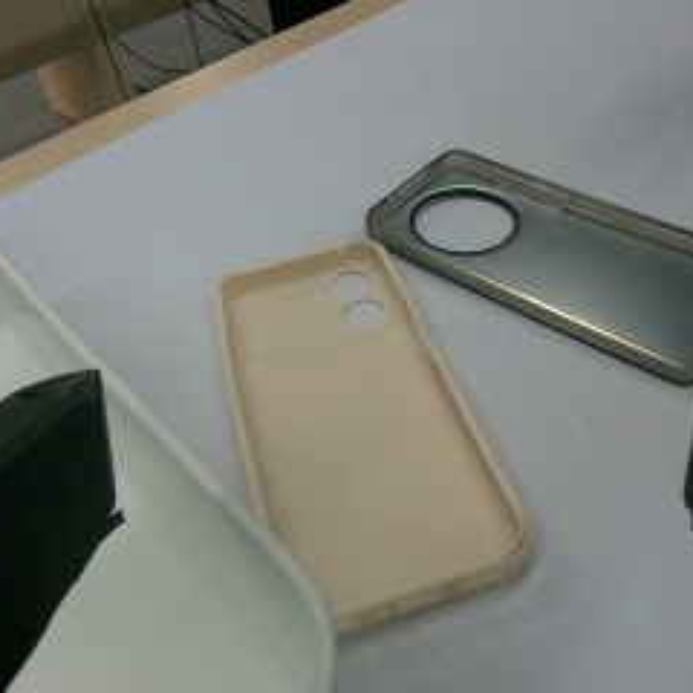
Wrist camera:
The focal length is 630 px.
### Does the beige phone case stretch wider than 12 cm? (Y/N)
N

